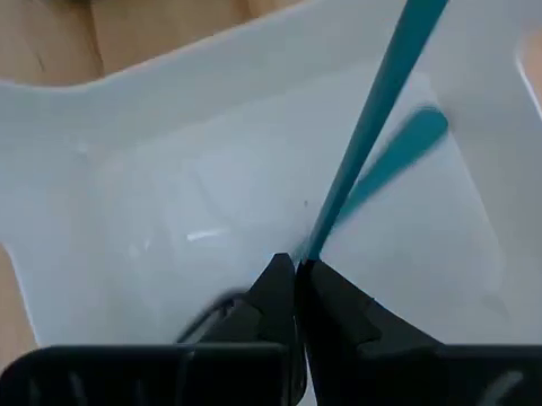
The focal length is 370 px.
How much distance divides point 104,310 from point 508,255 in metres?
0.19

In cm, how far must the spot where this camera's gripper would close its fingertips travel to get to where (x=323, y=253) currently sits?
6.1

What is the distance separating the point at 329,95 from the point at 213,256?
95 millimetres

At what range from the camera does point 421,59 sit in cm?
18.0

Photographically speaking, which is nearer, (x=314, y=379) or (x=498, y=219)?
(x=314, y=379)

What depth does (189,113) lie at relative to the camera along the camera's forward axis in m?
0.18

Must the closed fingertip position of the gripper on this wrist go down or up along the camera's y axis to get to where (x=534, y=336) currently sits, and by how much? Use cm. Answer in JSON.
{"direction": "down", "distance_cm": 4.0}

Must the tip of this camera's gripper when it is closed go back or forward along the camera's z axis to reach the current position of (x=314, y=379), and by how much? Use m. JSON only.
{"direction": "back", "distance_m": 0.023}

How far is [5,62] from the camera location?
0.609 ft

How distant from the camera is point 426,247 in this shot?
166 mm

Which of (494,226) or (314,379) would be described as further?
(494,226)

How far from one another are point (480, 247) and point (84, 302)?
0.609ft

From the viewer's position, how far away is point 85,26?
0.611ft

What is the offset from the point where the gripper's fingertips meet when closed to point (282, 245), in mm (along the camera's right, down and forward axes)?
(-4, 1, 62)

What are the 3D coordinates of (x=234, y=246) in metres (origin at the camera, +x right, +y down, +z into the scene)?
(-0.017, 0.020, 0.172)

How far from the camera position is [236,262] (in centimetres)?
17.1

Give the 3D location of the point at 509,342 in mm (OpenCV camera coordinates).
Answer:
(106, 62, 161)

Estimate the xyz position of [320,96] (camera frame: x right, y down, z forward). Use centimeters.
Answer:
(2.4, -5.2, 17.9)

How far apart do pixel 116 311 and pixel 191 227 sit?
5.3 centimetres

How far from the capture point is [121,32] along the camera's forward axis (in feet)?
0.61

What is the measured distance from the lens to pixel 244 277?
17.0 cm

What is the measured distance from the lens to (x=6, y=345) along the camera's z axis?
0.557 feet

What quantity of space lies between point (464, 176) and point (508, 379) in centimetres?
15.2

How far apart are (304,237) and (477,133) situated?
0.10 metres

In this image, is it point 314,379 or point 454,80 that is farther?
point 454,80
